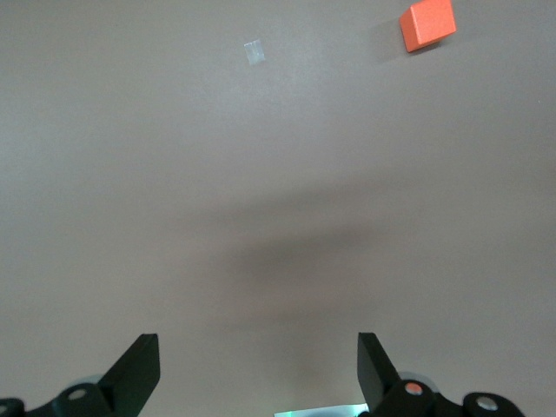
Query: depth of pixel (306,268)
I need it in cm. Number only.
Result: 56.5
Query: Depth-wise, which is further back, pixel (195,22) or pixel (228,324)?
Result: pixel (228,324)
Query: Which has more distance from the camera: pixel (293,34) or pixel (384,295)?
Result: pixel (384,295)
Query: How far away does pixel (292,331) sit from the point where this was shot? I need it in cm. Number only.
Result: 59.4
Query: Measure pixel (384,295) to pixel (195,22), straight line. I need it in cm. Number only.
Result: 52.0
